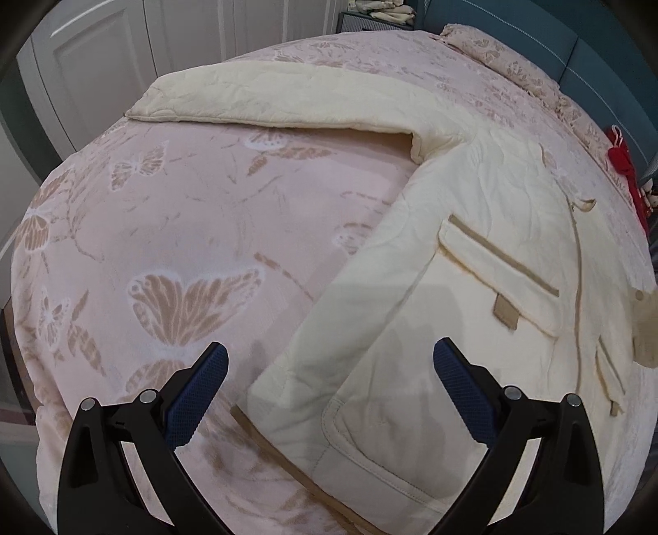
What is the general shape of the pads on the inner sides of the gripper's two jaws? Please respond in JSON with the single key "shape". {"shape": "rectangular"}
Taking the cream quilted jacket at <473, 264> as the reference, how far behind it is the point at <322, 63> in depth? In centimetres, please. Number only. 18.4
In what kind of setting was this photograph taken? The photograph was taken in a bedroom.
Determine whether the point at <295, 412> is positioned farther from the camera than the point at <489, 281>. no
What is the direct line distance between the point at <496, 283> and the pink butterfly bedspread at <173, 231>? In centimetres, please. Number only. 24.9
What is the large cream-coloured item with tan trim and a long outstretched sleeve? A jacket
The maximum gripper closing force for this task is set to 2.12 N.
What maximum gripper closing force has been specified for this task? The maximum gripper closing force is specified as 2.12 N.
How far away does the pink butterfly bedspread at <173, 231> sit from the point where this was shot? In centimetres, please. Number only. 17.0
